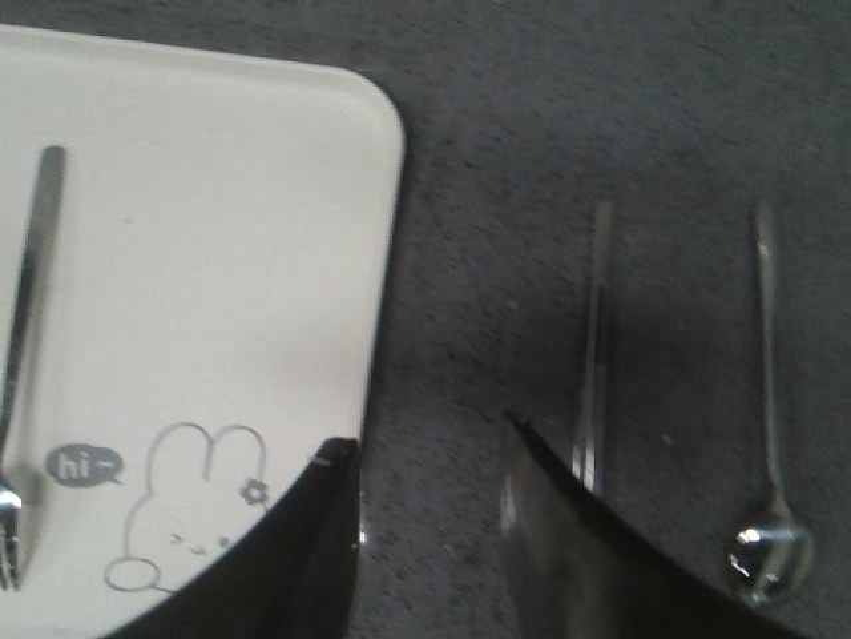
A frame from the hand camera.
Query: If the picture were reflected across its vertical centre line, is the metal spoon at 769,555 then to the left or right of the silver fork at 51,167?
Result: Left
Query: Starting at the silver fork at 51,167 in the picture, which horizontal direction leads away from the metal spoon at 769,555, left or right?
Result: Left
Query: If this picture were rotated 90 degrees counterclockwise, which of the metal spoon at 769,555 or the silver fork at 51,167 would be further left?
Result: The silver fork
